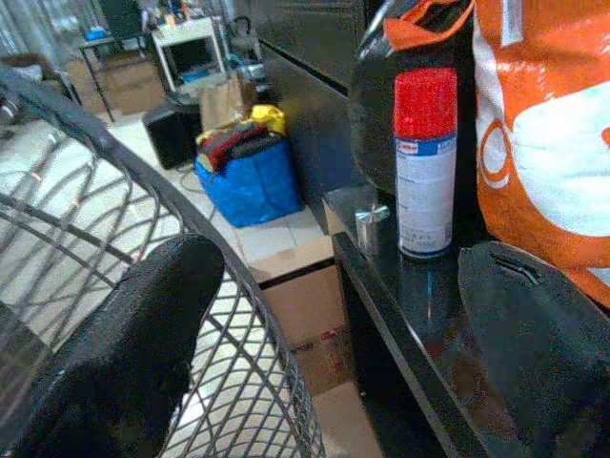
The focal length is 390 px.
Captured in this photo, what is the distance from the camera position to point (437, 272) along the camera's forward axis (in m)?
0.406

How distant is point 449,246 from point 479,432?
199 mm

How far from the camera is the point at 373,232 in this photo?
46.5 cm

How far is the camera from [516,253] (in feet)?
0.279

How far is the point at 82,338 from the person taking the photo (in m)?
0.062

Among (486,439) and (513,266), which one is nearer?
(513,266)

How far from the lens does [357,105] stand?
17.53 inches

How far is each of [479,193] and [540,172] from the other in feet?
0.224

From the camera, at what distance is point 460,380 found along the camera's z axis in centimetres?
30.6

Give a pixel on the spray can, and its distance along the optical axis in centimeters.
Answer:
[426, 157], 36.4 centimeters

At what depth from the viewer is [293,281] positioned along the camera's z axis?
0.889 metres

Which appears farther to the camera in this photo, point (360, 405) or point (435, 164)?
point (360, 405)

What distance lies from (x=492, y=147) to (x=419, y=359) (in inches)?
7.57

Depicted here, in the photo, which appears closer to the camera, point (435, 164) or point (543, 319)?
point (543, 319)

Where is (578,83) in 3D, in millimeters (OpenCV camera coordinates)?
(179, -97, 252)

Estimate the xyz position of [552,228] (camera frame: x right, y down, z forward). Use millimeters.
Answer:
(195, -1, 304)

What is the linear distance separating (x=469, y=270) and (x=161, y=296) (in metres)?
0.071

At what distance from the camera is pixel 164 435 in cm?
7.2
